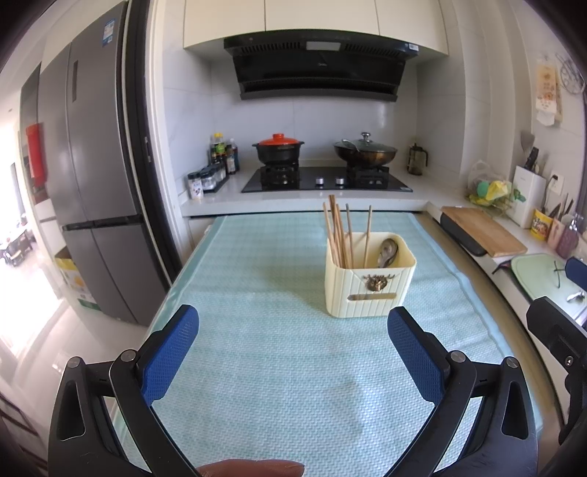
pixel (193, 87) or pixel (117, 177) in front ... Pixel (117, 177).
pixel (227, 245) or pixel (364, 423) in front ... Pixel (364, 423).
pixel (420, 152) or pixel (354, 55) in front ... Pixel (354, 55).
